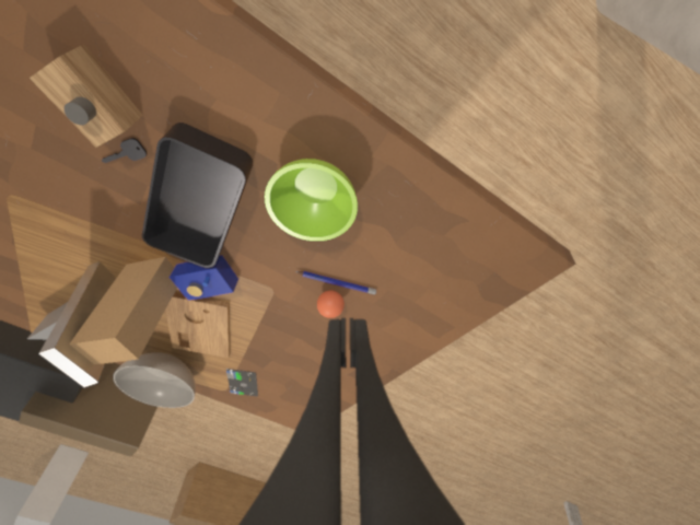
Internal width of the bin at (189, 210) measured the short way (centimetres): 8.3 centimeters
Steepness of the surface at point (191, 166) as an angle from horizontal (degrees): 0 deg
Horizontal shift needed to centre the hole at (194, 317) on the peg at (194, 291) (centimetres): 9.0 centimeters
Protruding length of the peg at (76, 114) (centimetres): 1.4 centimeters
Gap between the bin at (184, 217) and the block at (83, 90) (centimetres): 2.9 centimeters
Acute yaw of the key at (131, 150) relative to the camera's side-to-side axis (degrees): 20 deg
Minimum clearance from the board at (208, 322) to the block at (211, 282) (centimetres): 2.0 centimeters
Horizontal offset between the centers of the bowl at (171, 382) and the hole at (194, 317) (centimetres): 17.7 centimeters
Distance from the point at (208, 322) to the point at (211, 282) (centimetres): 11.2 centimeters
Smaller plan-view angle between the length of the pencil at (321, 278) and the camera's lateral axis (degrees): 16 deg
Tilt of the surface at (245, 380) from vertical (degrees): 90 deg
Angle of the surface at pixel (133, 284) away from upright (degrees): 0 deg
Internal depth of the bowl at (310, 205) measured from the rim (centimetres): 3.6 centimeters
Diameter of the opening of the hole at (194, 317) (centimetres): 3.0 centimeters
